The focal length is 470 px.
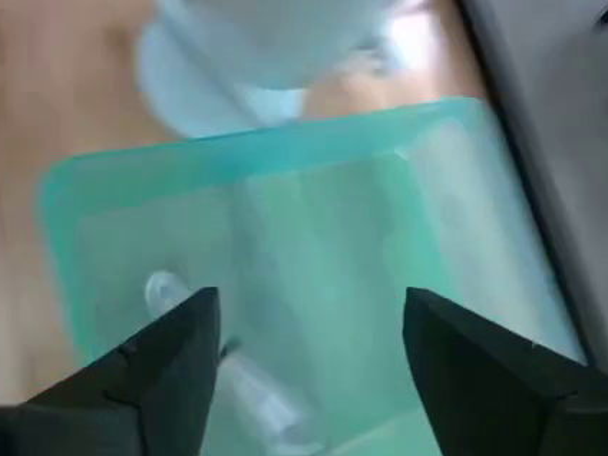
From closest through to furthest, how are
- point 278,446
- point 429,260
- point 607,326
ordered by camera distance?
point 278,446
point 429,260
point 607,326

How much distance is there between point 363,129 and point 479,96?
6.60 inches

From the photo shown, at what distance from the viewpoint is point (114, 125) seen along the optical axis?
0.259m

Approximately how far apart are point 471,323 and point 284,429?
0.203 metres

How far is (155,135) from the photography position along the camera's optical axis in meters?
0.268

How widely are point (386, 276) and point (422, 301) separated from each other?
8.50 inches

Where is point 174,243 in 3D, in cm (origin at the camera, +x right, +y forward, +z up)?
(-7.3, 25.9, -0.8)

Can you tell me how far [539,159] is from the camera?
1.217 ft

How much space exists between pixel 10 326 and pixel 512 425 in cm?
22.7

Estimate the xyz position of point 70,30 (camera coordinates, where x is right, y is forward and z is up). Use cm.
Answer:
(-13.4, 26.1, 11.4)

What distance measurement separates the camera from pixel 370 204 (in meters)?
0.321

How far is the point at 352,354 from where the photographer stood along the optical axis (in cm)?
29.0

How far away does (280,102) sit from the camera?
0.298 metres

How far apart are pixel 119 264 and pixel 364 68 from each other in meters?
0.223

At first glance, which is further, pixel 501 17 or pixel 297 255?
pixel 501 17

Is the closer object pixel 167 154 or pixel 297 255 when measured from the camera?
pixel 167 154

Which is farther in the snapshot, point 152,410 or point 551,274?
point 551,274

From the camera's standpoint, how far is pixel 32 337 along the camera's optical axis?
21.9 centimetres

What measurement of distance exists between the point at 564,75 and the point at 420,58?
0.588 feet

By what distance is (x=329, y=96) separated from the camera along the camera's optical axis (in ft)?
1.076

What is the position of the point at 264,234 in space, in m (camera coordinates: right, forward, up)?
(-0.024, 0.283, -0.004)

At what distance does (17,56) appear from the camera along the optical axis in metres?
0.245

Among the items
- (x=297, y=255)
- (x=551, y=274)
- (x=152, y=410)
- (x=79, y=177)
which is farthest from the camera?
(x=551, y=274)
